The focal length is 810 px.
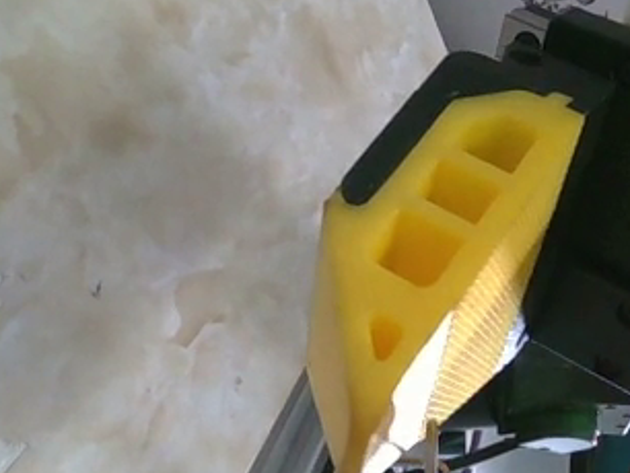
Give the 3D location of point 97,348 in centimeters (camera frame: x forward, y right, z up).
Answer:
(31.3, -8.0, -4.2)

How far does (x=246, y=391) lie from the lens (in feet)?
1.243

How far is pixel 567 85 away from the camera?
0.443 feet

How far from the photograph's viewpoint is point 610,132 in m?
0.144

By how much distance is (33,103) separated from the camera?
30.9 centimetres

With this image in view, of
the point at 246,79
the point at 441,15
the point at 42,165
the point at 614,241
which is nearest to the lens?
the point at 614,241

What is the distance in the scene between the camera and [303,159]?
1.463 ft

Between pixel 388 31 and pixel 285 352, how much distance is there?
0.251 metres

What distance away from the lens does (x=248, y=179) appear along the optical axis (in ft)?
1.323

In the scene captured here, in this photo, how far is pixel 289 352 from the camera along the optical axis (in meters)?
0.409

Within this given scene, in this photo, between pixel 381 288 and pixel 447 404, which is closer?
pixel 381 288

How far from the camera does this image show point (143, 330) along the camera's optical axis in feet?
1.093

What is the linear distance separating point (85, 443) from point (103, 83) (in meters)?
0.140

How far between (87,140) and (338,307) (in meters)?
0.239

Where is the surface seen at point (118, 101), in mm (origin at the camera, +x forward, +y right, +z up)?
(342, -78, 53)

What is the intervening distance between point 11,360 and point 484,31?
50.5 cm

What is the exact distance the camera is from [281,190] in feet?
1.395

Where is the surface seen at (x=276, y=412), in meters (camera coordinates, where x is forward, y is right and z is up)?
(0.394, -0.018, -0.086)

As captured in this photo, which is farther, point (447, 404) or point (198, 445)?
point (198, 445)

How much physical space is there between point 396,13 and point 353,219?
47.5cm

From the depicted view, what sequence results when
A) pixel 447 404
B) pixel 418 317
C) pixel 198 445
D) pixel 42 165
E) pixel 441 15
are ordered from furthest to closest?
pixel 441 15, pixel 198 445, pixel 42 165, pixel 447 404, pixel 418 317

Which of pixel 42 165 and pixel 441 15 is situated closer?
pixel 42 165

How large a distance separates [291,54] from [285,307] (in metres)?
0.139
